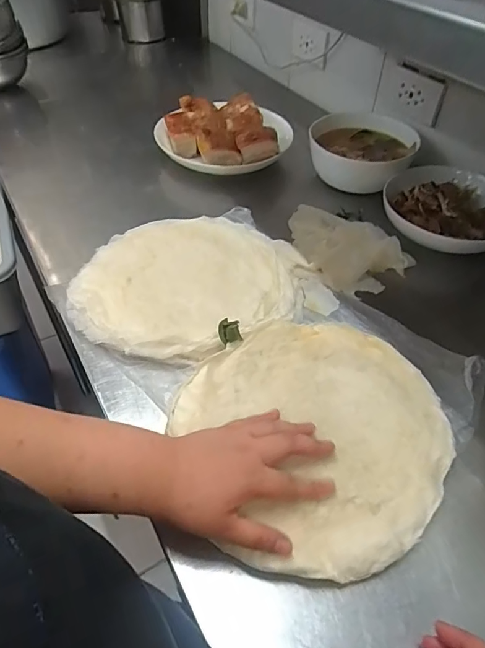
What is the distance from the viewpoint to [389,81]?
2.703 feet

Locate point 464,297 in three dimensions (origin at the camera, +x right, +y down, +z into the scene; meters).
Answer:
(0.339, -0.040, 0.689)

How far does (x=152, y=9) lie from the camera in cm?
125.8

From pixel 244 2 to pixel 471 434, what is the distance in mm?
1106

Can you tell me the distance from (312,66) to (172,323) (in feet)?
2.429

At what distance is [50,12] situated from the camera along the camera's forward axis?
3.955ft

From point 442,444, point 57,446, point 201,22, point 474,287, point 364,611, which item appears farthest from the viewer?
point 201,22

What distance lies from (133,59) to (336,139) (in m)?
0.866

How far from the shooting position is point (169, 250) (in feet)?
2.115

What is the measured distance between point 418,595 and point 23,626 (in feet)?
1.113

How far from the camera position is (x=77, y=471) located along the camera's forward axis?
1.087 feet

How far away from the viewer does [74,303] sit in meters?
0.562

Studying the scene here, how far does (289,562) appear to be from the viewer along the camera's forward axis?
36.5 centimetres

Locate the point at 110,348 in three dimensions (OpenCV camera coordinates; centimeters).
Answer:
(-15.7, 2.9, 53.5)

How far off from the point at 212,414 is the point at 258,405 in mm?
48

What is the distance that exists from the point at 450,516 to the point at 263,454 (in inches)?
7.31

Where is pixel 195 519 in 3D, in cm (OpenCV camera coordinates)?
(-3.7, 15.1, 34.9)

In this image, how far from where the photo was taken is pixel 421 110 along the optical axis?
31.07 inches

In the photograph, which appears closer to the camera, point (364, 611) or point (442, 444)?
point (364, 611)

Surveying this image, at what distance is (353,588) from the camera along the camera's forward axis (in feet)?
1.251

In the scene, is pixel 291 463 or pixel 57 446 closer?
pixel 57 446

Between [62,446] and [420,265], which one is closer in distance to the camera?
[62,446]

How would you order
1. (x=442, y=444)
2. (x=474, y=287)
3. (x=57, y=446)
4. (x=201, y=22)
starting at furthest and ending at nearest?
(x=201, y=22), (x=474, y=287), (x=442, y=444), (x=57, y=446)
